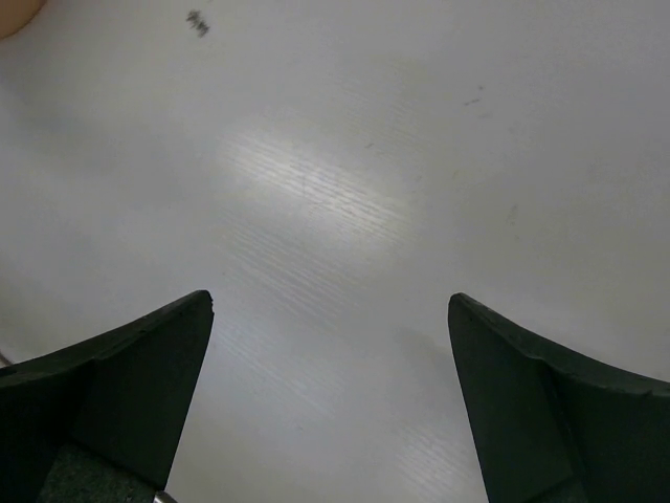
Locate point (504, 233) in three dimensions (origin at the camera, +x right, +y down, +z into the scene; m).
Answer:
(0.110, -0.011, 0.282)

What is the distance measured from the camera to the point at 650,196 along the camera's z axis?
0.842ft

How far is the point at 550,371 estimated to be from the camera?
0.257 feet

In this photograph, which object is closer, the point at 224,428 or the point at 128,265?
the point at 224,428

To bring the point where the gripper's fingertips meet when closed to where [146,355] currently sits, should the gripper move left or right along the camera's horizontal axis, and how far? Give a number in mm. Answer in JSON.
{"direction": "left", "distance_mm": 44}

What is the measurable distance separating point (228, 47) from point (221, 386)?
0.291 m

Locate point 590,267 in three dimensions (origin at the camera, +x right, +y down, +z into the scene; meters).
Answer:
(0.160, 0.012, 0.264)

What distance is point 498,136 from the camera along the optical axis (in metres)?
0.286

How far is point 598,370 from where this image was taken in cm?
7.8

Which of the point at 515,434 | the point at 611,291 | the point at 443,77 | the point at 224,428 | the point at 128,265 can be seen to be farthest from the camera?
the point at 128,265

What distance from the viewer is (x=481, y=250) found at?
28.5 centimetres

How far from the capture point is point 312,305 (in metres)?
0.320

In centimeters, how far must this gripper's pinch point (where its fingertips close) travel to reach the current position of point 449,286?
16.3

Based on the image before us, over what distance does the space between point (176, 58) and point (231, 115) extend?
8.7cm

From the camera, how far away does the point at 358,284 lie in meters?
0.310

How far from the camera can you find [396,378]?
29.8cm

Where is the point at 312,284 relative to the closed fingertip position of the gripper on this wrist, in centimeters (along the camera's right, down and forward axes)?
(-1.9, 0.9, 17.2)

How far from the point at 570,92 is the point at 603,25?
0.048m

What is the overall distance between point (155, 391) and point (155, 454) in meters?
0.017

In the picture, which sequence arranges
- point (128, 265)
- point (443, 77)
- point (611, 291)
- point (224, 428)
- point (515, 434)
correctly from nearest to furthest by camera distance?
1. point (515, 434)
2. point (611, 291)
3. point (443, 77)
4. point (224, 428)
5. point (128, 265)

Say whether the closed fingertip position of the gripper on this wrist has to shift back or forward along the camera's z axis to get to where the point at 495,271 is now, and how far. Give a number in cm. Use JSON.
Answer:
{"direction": "forward", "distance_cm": 13.3}

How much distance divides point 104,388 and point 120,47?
417mm

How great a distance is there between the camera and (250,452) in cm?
32.9

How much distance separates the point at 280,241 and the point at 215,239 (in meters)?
0.061

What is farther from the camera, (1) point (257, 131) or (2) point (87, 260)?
(2) point (87, 260)

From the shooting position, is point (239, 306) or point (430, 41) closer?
point (430, 41)

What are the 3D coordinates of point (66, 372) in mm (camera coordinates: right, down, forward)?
(-53, 24, 77)
